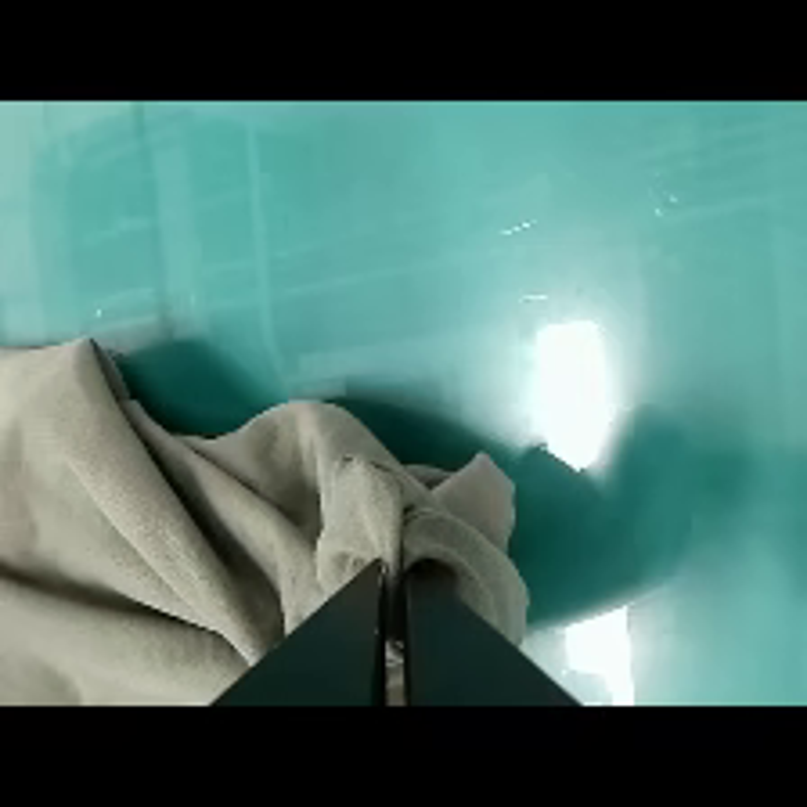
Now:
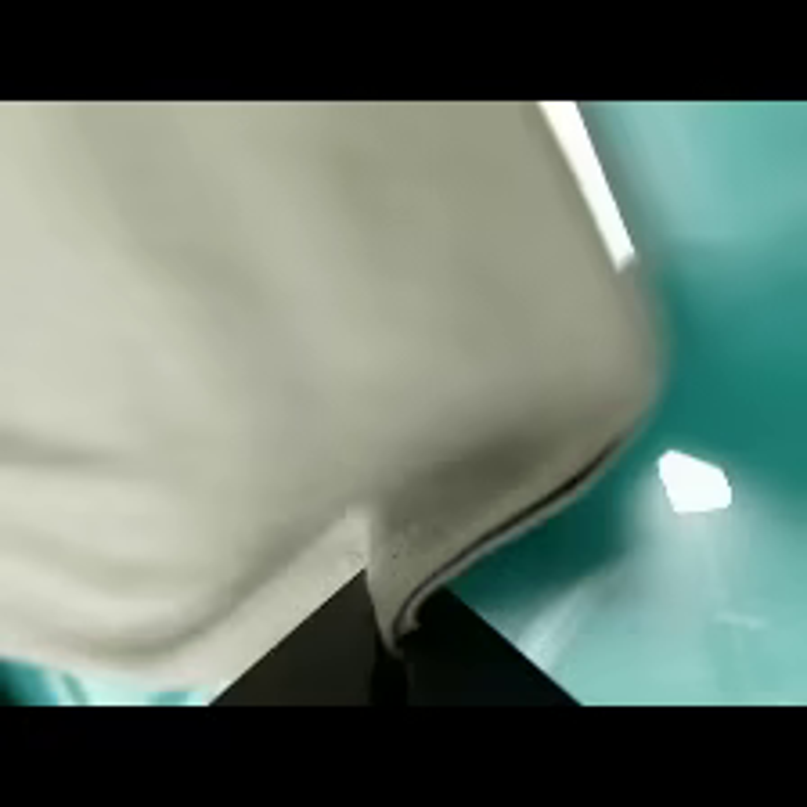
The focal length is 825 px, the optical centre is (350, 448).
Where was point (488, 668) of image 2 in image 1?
on the gripper
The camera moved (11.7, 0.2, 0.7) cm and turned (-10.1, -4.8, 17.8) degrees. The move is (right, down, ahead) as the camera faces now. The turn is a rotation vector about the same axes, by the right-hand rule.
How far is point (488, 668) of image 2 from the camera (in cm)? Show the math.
Same point in image 1: it moves with the camera, so can't triangulate
Depth by eye ≈ 11.5 cm
